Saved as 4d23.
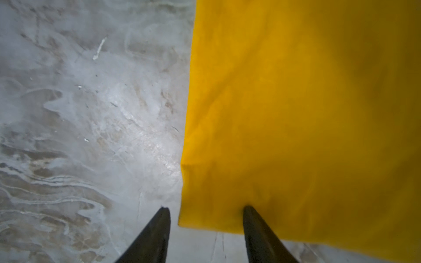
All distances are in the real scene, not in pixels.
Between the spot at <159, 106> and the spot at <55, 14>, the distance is 9.0 centimeters.
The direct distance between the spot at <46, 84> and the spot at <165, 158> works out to 10.6 centimeters.
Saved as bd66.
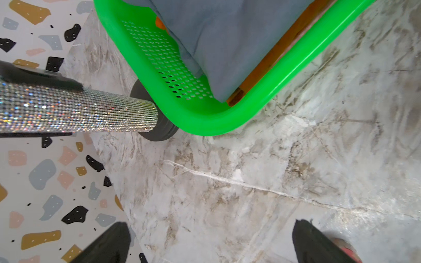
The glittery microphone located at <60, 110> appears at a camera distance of 13.0 centimeters.
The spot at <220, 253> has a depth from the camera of 26.6 centimeters.
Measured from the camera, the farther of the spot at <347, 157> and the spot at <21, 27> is the spot at <21, 27>.
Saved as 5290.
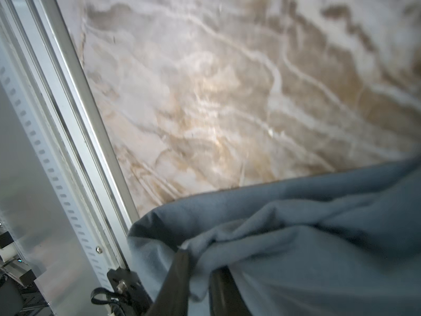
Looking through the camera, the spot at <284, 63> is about 8.2 centimeters away.
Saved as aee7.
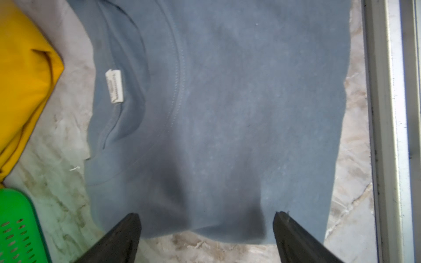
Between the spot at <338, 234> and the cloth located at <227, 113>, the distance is 14.5 centimeters.
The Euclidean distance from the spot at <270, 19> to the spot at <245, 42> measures 2.4 centimeters.
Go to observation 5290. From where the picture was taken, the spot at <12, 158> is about 24.4 centimeters away.
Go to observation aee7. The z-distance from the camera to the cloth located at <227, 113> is 11.1 centimeters.
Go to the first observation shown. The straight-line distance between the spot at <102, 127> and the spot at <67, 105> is 3.2 centimeters.
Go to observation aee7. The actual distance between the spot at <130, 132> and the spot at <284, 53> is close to 13.8 centimeters.
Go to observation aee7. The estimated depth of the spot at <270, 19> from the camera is 10.7 centimeters.
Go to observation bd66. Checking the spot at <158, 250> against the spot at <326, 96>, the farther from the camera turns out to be the spot at <158, 250>.
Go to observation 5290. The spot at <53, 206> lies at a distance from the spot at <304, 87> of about 32.1 centimeters.
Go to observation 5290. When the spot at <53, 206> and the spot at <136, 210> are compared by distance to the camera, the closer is the spot at <136, 210>.
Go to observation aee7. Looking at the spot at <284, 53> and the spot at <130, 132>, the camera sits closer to the spot at <284, 53>.
